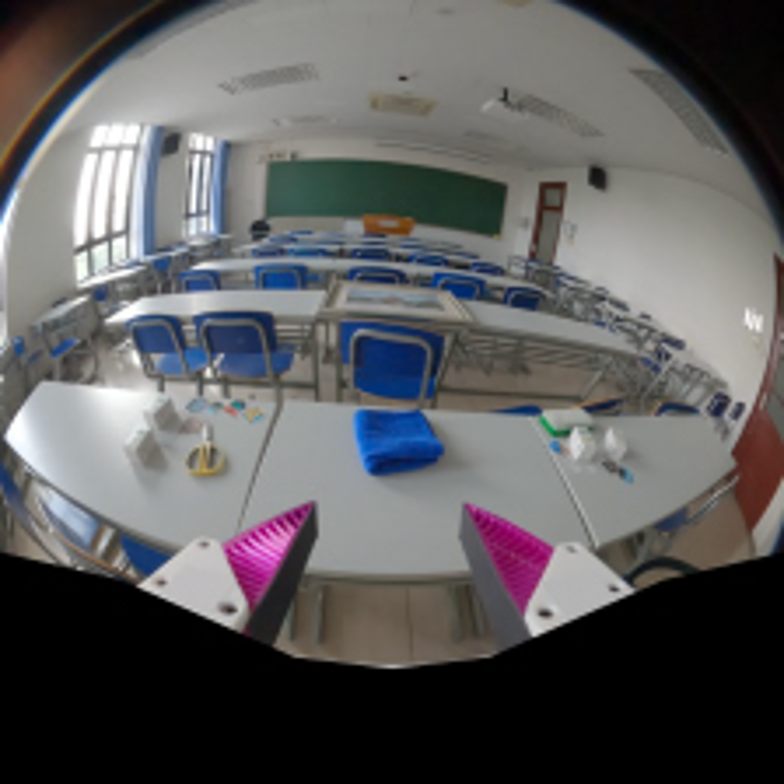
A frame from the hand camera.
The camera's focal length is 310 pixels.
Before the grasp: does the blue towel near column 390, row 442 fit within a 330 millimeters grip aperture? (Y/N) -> Y
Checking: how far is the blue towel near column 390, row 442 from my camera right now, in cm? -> The camera is 56.5 centimeters from the blue towel near column 390, row 442.
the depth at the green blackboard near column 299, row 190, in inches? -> The camera is 213.9 inches from the green blackboard near column 299, row 190.
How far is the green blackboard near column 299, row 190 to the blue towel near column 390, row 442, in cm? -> I'd say 692.9 centimeters.
